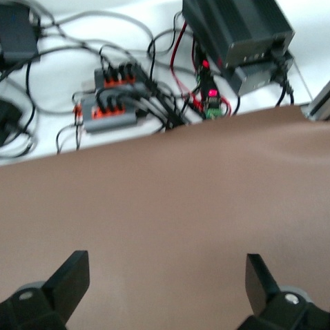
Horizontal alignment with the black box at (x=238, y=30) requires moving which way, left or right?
right
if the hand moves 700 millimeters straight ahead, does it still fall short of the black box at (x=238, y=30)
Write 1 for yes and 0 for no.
0
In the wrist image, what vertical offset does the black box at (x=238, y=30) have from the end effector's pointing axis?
up 265 millimeters
